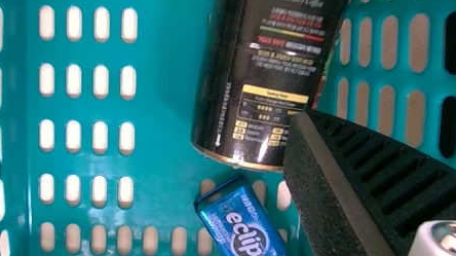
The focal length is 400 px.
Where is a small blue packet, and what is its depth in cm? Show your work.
Location: (232, 213)
Endpoints: (224, 255), (272, 226)
Apparent span = √((272 - 224)² + (255 - 226)²) = 56 px
True span ≈ 3.6 cm
Depth = focal length × true span / apparent span = 400 × 3.6 / 56 = 25.7 cm
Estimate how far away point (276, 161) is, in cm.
20.8
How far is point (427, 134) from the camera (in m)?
0.170
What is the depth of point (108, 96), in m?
0.267
